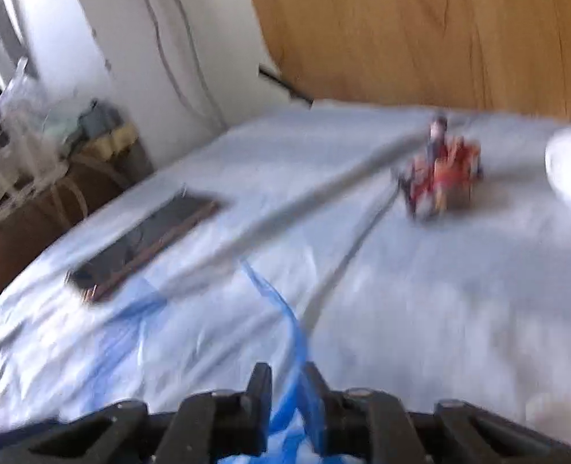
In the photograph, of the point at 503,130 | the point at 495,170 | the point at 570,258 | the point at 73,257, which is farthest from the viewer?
the point at 73,257

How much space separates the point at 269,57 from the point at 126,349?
492mm

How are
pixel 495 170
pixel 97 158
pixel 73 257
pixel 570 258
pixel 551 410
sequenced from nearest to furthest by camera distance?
pixel 551 410, pixel 570 258, pixel 495 170, pixel 73 257, pixel 97 158

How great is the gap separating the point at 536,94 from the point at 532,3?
10.1cm

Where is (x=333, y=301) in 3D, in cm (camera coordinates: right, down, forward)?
(2.7, 3.9, 24.2)

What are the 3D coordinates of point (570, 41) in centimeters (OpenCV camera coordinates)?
(27.4, -19.4, 32.0)

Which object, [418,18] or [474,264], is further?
[418,18]

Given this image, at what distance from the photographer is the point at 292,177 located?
1.362 ft

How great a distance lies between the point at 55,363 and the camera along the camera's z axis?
0.918ft

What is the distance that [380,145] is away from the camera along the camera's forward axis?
0.412m

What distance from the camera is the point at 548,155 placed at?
25.0 centimetres

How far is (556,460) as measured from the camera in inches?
2.11

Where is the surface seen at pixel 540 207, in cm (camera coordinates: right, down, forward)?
(17.0, -2.0, 25.2)

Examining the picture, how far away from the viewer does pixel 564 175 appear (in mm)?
243

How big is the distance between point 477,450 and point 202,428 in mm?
52

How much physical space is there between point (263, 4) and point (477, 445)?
2.003 ft

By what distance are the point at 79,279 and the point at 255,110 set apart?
0.440 m

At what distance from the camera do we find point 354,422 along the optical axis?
3.43 inches

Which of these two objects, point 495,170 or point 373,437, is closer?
point 373,437

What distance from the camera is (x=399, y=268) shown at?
0.812 feet

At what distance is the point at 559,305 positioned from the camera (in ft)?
0.591

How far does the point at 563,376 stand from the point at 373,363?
9.0 centimetres
